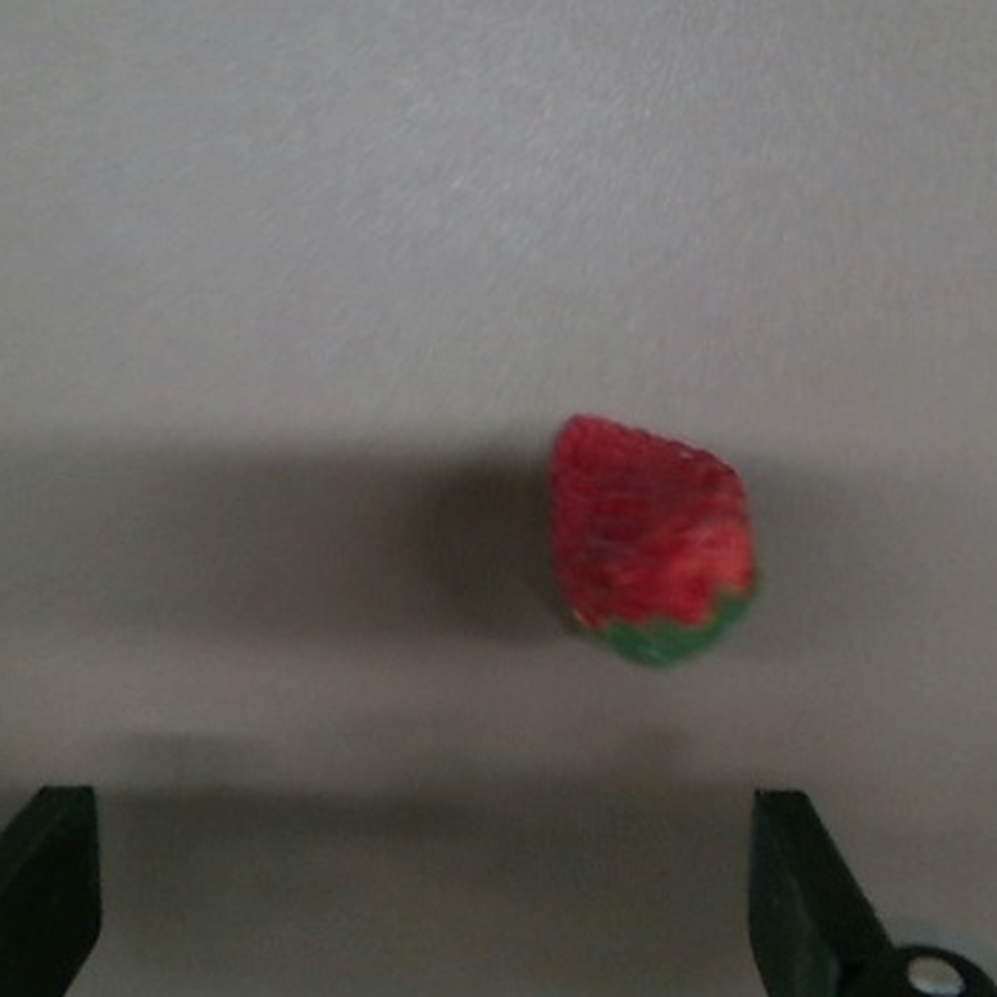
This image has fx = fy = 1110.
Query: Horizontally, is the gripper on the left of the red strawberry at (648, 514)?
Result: yes
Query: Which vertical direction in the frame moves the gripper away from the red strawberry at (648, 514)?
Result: down
